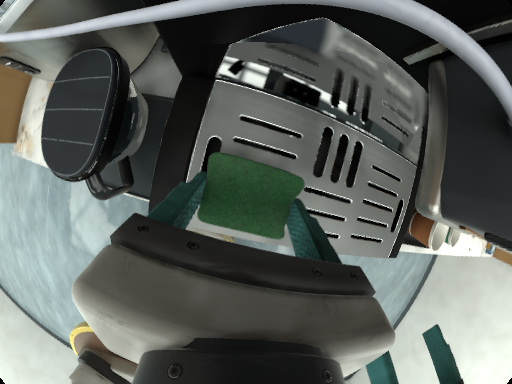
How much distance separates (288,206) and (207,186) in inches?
3.00

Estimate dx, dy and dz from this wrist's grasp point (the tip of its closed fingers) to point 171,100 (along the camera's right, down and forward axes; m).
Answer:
(-0.112, -0.133, 0.044)

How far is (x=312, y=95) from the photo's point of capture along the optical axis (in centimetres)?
16.1

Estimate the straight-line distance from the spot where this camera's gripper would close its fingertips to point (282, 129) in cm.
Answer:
12.7

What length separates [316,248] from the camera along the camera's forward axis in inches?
4.32

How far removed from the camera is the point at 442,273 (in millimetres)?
1406

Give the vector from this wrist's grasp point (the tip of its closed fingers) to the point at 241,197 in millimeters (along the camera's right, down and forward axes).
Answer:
(-5, 1, -18)

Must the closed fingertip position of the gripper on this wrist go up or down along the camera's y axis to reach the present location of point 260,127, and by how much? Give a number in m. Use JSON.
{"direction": "up", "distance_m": 0.071}

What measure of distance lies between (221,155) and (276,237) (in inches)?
3.63

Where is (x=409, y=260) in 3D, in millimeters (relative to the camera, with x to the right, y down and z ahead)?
(1698, 758, 1530)

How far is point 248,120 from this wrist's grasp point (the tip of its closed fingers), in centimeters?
12.1

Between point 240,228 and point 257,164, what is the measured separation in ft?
0.197

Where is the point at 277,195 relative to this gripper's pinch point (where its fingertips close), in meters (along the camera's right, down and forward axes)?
(0.027, -0.001, -0.013)

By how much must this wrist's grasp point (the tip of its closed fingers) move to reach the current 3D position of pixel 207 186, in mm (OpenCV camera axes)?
(-35, -9, -23)

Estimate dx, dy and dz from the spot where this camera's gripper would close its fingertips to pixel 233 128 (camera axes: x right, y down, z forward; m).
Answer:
(-0.016, -0.069, 0.002)

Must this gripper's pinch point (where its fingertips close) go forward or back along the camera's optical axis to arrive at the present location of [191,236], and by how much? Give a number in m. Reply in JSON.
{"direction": "back", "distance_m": 0.116}

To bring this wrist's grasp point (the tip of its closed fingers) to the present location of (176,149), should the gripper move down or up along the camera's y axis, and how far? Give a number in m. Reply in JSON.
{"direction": "up", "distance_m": 0.048}

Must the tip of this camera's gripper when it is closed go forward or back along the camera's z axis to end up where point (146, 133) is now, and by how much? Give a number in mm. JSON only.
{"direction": "forward", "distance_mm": 47}

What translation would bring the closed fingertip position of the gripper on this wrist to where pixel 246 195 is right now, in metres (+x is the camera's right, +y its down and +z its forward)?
(-0.001, -0.001, -0.017)

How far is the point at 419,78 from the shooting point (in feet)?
0.231
